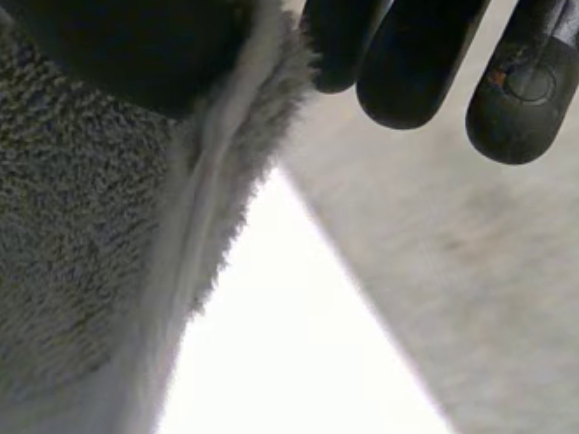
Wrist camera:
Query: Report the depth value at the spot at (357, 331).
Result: 655 millimeters.
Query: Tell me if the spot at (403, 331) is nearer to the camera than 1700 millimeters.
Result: Yes.
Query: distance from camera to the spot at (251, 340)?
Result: 526 millimeters.
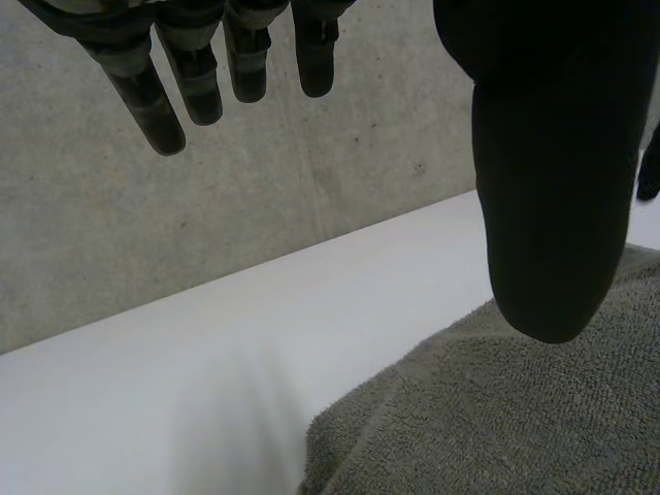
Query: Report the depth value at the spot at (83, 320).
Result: 598 millimeters.
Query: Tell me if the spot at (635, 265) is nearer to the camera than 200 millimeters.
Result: No.
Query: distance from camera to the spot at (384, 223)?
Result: 731 millimeters.
